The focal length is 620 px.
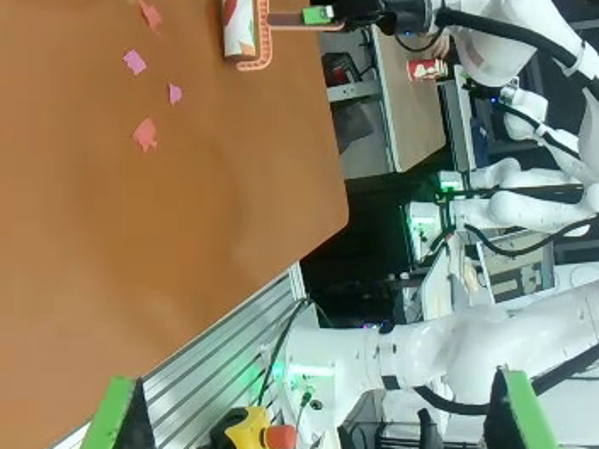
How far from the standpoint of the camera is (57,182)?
473 mm

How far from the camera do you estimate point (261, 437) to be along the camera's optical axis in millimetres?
806

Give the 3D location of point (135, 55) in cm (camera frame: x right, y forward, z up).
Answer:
(-16.6, 59.2, 17.0)

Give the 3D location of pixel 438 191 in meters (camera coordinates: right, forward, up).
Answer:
(0.470, 2.057, 0.112)

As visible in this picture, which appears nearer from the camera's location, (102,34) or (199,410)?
(102,34)

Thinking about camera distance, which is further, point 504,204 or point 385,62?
point 504,204

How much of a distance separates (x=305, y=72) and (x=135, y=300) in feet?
2.034

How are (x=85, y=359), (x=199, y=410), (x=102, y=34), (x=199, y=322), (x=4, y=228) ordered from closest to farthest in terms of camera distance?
(x=4, y=228) → (x=85, y=359) → (x=102, y=34) → (x=199, y=322) → (x=199, y=410)

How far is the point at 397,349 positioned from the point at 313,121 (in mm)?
408

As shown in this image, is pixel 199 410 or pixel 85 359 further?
pixel 199 410

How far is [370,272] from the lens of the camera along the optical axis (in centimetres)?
218.0

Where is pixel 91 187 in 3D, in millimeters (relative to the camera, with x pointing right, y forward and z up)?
(-180, 511, 31)

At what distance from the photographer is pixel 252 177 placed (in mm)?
808

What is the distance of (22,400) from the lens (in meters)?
0.404

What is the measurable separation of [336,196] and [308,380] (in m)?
0.331

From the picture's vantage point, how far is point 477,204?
200.0cm

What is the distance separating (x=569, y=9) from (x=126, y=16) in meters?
2.689

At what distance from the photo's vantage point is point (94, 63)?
53.3 cm

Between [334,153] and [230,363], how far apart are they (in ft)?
1.482

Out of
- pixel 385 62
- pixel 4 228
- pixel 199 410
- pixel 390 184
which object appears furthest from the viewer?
pixel 390 184

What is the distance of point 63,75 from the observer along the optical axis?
1.612ft

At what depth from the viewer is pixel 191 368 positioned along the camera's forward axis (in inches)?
30.49

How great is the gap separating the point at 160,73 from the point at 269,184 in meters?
0.263
